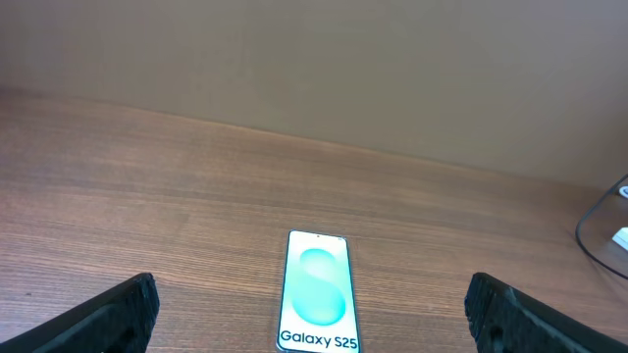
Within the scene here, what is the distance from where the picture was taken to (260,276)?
0.31 metres

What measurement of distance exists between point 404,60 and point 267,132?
0.927ft

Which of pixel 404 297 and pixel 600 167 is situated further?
pixel 600 167

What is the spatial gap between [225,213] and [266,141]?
22.0 centimetres

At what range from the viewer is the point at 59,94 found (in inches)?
22.04

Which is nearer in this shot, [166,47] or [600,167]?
[166,47]

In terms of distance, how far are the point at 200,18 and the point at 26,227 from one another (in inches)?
15.22

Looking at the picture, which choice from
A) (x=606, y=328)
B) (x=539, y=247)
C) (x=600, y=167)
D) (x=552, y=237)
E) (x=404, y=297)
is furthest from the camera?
(x=600, y=167)

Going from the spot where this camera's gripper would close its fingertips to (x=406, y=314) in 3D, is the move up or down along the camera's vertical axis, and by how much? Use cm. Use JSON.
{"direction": "down", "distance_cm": 10.0}

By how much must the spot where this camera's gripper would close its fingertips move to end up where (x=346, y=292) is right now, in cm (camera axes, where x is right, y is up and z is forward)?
(3.2, -7.8, 21.3)

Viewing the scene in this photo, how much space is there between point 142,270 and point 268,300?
118 millimetres

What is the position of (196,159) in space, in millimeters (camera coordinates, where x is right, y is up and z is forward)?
(-175, 27, 471)

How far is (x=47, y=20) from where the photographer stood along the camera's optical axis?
50.4 cm

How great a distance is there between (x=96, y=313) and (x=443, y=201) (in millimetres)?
521

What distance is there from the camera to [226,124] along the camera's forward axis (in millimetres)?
599

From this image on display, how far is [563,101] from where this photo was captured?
61.6cm

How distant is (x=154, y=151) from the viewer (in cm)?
46.5

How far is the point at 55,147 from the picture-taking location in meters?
0.42

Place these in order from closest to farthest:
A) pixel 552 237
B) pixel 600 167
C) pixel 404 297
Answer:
1. pixel 404 297
2. pixel 552 237
3. pixel 600 167

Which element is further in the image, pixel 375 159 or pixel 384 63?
pixel 375 159

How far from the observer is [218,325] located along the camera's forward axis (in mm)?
259

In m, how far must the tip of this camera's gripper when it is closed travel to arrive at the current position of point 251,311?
0.21

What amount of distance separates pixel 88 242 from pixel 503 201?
2.027 feet

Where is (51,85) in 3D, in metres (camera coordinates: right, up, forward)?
(-0.466, 0.162, 0.556)

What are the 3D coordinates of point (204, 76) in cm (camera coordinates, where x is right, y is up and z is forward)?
(-19.6, 17.8, 56.3)

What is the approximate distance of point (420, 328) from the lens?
298 mm

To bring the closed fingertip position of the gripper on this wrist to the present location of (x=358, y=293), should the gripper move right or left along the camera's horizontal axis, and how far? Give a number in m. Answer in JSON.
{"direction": "right", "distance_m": 0.045}
